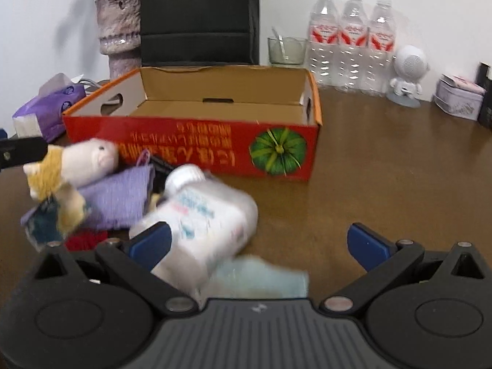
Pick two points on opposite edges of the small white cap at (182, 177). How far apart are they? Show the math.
Actual size ≈ 3.7 cm
Endpoints: (165, 186), (200, 169)
Size in pixels = √((200 - 165)² + (186 - 169)²) = 39 px
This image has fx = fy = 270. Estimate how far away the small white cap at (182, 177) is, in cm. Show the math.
Depth = focal length × actual size / size in pixels = 270 × 3.7 / 39 = 25.6 cm
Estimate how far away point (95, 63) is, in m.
0.689
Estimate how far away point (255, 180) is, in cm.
29.6
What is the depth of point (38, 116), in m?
0.326
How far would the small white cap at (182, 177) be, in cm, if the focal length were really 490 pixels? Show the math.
Depth = focal length × actual size / size in pixels = 490 × 3.7 / 39 = 46.5 cm
